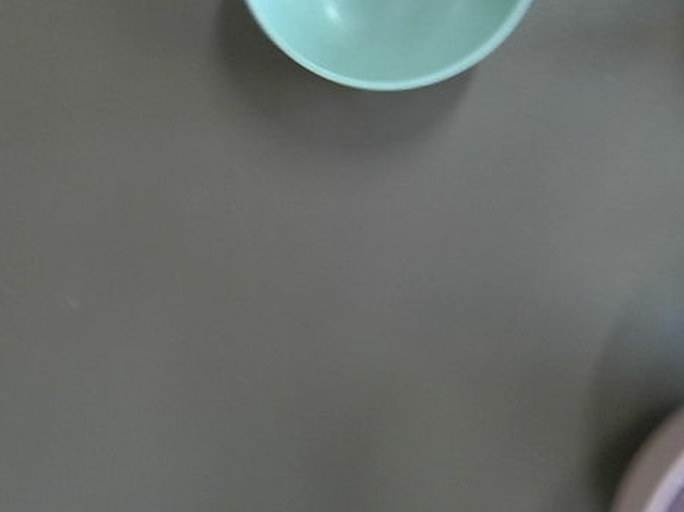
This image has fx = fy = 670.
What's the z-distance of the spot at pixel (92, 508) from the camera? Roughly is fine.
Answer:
Around 35 cm.
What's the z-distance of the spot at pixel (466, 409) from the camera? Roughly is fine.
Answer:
Around 35 cm.
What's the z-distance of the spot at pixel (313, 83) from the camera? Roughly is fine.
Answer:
Around 35 cm.
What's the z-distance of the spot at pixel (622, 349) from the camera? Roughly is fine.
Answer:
Around 34 cm.
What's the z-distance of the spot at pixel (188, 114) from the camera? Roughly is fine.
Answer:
Around 35 cm.
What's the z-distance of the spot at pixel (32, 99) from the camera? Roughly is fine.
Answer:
Around 35 cm.
